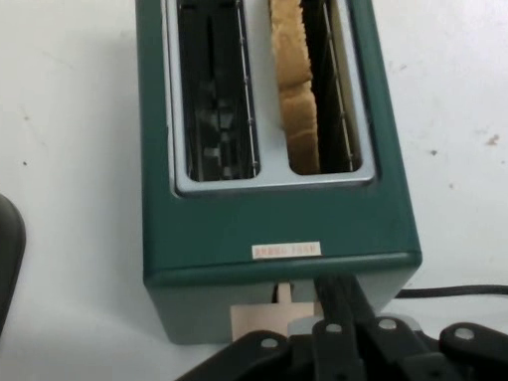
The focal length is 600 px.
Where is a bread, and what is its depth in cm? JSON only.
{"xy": [297, 104], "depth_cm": 27.3}
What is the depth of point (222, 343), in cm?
40.6
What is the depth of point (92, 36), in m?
0.50
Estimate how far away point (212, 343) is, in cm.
40.4
